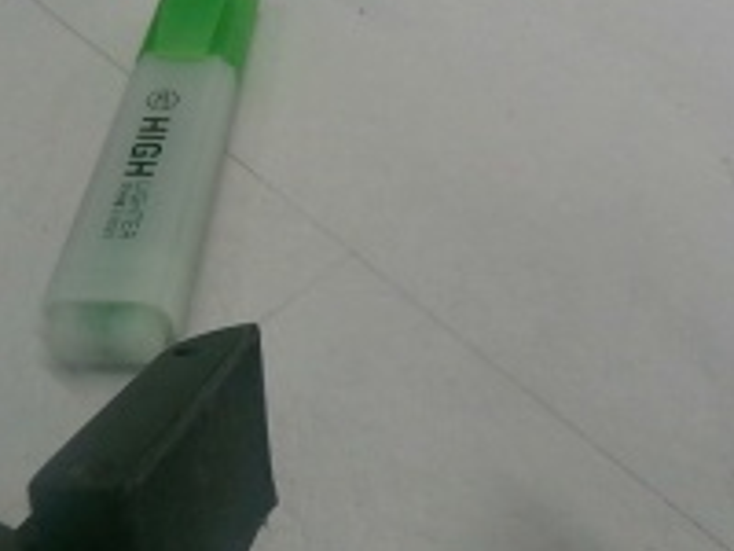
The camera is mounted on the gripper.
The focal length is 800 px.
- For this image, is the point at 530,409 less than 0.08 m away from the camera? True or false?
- false
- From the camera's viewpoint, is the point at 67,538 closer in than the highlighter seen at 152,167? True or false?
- true
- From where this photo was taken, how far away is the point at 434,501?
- approximately 14.6 cm
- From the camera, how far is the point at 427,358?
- approximately 16.5 cm
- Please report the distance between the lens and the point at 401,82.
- approximately 21.8 cm
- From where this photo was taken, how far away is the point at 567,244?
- approximately 18.2 cm
